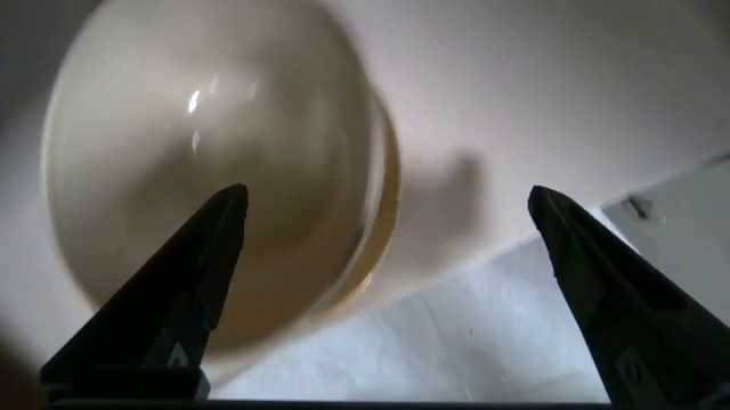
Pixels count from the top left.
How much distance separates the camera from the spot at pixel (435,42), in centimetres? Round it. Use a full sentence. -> The spot at pixel (435,42) is at a depth of 20 cm.
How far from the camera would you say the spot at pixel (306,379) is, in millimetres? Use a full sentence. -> In this image, the depth of the spot at pixel (306,379) is roughly 672 mm.
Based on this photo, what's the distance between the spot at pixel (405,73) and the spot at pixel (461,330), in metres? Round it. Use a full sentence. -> From the spot at pixel (405,73) to the spot at pixel (461,330) it is 0.49 m.
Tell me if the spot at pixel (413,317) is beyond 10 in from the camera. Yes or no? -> Yes.
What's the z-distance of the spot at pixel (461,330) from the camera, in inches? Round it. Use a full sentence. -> The spot at pixel (461,330) has a depth from the camera of 23 in.
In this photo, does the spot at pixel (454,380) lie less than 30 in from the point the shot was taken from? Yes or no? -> Yes.
